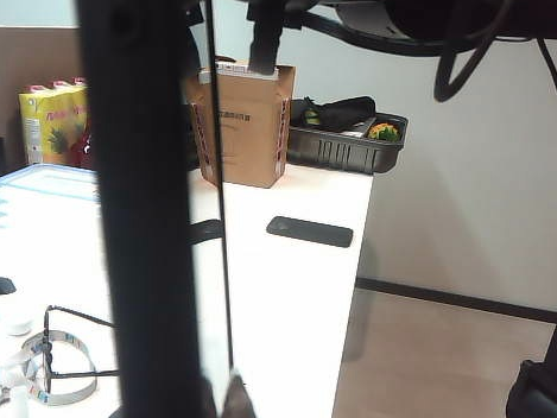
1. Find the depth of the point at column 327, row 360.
Close to 0.681 metres.
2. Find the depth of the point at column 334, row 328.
Close to 0.753 metres.
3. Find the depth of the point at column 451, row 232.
Close to 2.312 metres.
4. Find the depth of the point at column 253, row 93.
Close to 1.259 metres.
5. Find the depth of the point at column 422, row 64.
Close to 2.111 metres.
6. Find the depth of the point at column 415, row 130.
Close to 2.187 metres.
